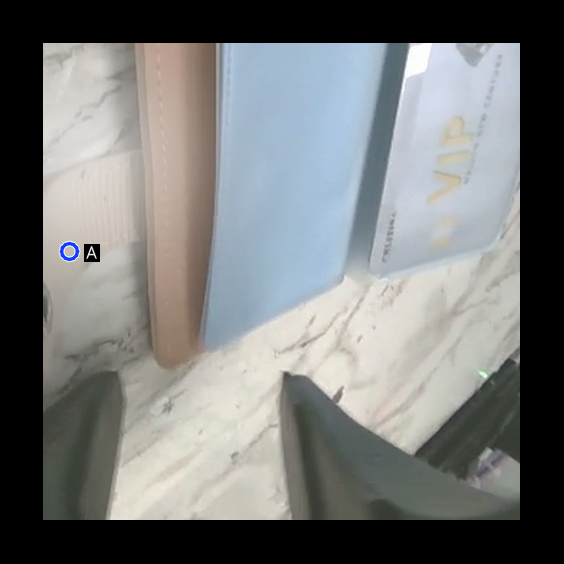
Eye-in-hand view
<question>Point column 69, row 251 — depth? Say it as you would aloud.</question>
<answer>five inches</answer>
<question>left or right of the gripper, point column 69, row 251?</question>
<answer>left</answer>
